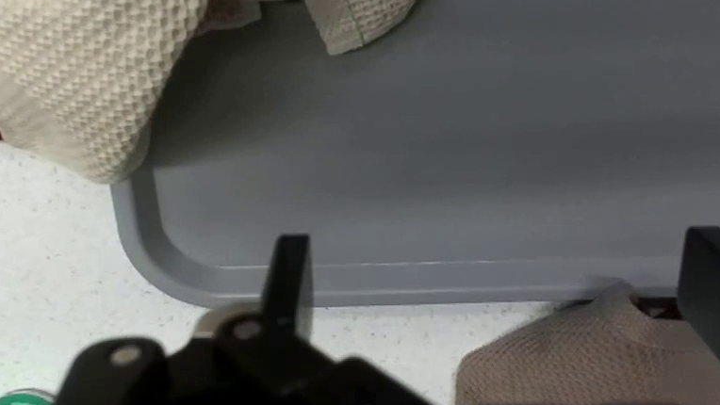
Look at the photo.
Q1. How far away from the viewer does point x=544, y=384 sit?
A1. ~43.0 cm

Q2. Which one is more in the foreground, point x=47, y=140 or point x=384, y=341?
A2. point x=47, y=140

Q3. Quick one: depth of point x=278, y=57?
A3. ~35.0 cm

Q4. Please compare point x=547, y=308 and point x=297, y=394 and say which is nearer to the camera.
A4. point x=297, y=394

